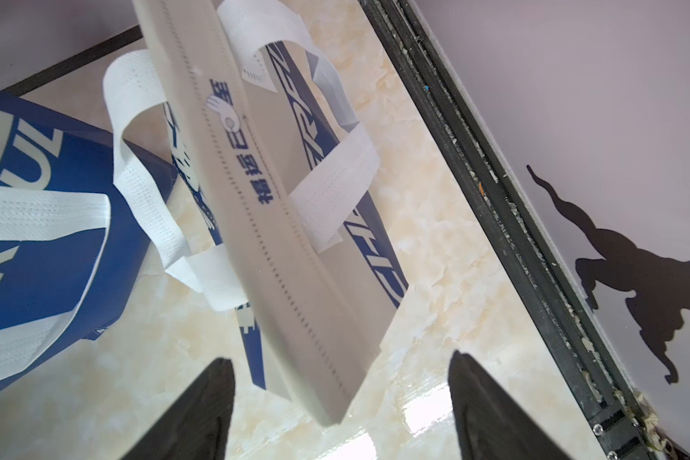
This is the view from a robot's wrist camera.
Query: I'm aiming for the bag at (26, 257): left or right from here?
Result: Left
Query: 0.2 m forward along the gripper axis — would that still leave it short of the bag at (26, 257)?
Result: No
